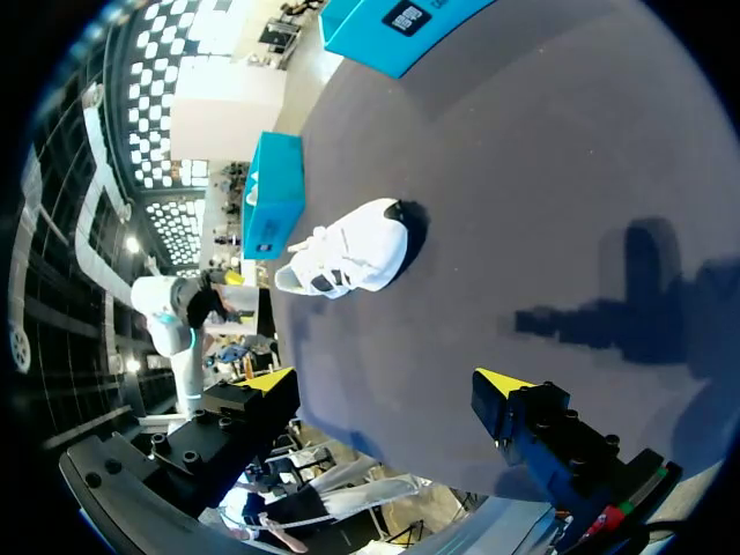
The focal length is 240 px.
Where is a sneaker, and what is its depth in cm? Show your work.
Position in the image: (345, 260)
Edges: (329, 226), (359, 288)
Apparent span = √((359 − 329)² + (288 − 226)²) = 69 px
Actual span ≈ 9.8 cm
Distance from the camera = focal length × actual span ÷ apparent span = 240 × 9.8 ÷ 69 = 34.1 cm
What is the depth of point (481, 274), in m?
0.238
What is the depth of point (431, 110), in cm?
26.4
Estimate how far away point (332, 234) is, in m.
0.326
